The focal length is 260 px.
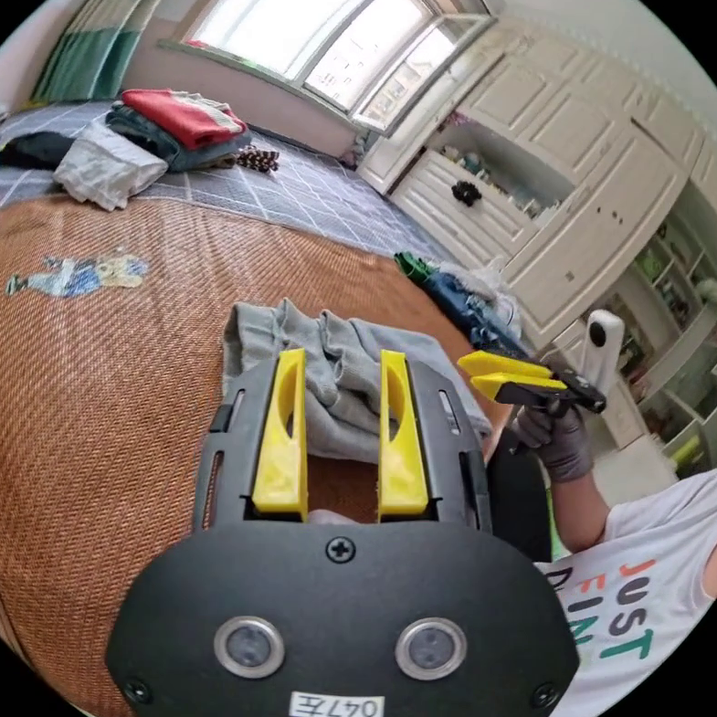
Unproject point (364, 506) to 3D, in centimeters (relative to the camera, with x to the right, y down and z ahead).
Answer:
(1.0, 18.1, 28.7)

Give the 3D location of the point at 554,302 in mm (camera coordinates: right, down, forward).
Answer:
(1368, -373, 1464)

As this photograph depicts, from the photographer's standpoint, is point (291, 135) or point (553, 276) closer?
point (553, 276)

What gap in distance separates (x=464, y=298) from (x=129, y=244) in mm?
1304

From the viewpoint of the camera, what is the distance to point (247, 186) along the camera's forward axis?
27.76 inches

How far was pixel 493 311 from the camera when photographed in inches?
54.37

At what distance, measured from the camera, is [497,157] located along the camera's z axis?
1752 millimetres

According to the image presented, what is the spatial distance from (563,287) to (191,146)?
2.097 meters

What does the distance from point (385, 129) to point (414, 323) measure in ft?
7.471

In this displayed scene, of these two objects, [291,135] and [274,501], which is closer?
[274,501]

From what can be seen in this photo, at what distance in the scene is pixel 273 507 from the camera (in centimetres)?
6.1

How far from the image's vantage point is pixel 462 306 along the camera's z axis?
1.097 metres

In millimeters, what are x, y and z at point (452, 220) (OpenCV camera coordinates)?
(773, -1103, 1827)

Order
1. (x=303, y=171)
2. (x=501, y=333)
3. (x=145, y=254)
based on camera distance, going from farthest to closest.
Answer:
(x=303, y=171) > (x=501, y=333) > (x=145, y=254)

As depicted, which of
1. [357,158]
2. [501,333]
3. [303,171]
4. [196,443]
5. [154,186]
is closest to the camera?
[196,443]

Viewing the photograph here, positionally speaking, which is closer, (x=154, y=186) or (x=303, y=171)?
(x=154, y=186)

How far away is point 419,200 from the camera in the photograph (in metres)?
1.958

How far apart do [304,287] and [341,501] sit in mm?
423

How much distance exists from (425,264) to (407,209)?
48.03 inches

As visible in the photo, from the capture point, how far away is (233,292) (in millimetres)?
385

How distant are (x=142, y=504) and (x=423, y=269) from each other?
1.202 meters

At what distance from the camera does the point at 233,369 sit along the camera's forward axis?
279mm

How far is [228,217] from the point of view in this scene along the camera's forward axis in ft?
1.704
